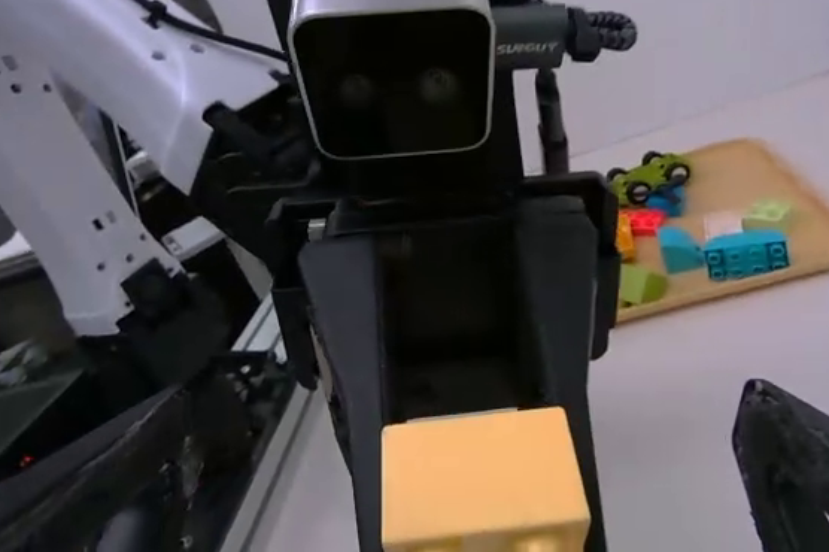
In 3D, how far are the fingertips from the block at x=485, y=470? ~0.9cm.
